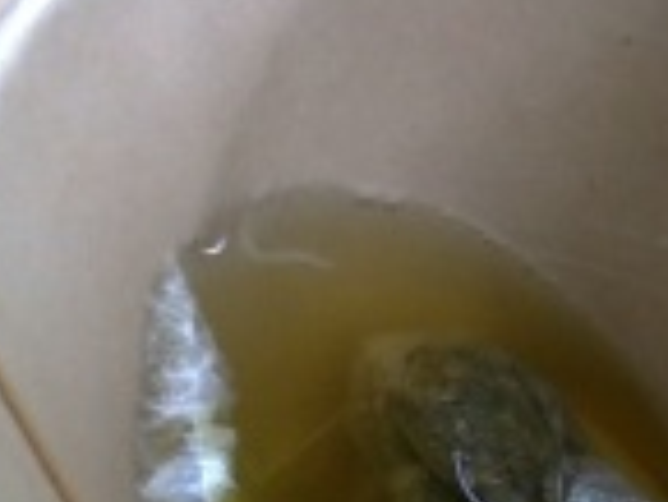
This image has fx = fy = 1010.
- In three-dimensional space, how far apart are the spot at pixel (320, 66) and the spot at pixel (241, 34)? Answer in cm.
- 1.3 centimeters
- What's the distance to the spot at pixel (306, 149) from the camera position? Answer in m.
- 0.125 meters
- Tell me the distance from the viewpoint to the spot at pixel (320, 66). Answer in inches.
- 4.6 inches
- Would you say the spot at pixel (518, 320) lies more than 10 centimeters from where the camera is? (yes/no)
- yes
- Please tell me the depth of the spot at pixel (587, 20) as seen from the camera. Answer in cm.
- 11.0 centimeters
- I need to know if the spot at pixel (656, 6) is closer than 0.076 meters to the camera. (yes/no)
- no
